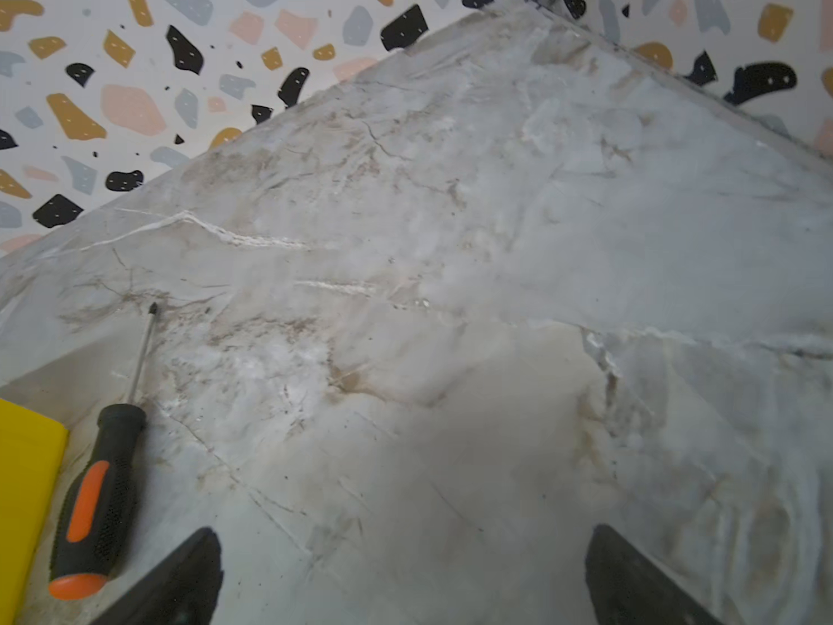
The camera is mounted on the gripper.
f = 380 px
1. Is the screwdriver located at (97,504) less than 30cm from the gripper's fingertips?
yes
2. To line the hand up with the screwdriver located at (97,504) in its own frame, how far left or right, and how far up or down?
left: 15.8cm, down: 7.6cm
